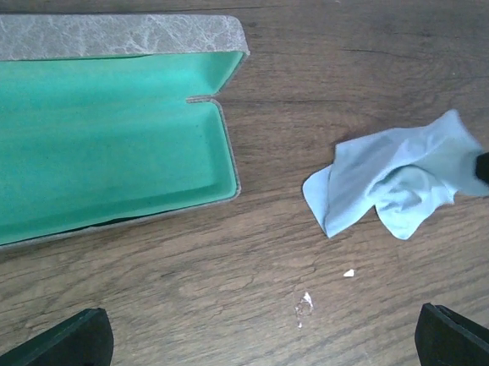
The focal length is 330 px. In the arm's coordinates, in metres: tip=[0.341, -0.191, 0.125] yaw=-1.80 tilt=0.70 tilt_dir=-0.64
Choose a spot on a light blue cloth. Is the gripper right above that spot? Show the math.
Light blue cloth: at (406, 172)
Where the gripper would land: (204, 298)
Gap right in the image ≈ 0.135 m
Gap up in the image ≈ 0.082 m
Image right, in the arm's axes = (cos(yaw), sin(yaw)) = (cos(-1.80), sin(-1.80)) = (-0.227, -0.974)
Image up, in the arm's axes = (-sin(yaw), cos(yaw)) = (0.974, -0.227)
Move = gap right * image right + gap up * image up = 0.135 * (-0.227, -0.974) + 0.082 * (0.974, -0.227) = (0.049, -0.150) m
New position = tip + move = (0.341, -0.191) + (0.049, -0.150) = (0.390, -0.341) m
Distance to move = sqrt(0.049^2 + (-0.150)^2) = 0.158 m
Lined up (within 0.02 m)? 0.158 >= 0.02, so no
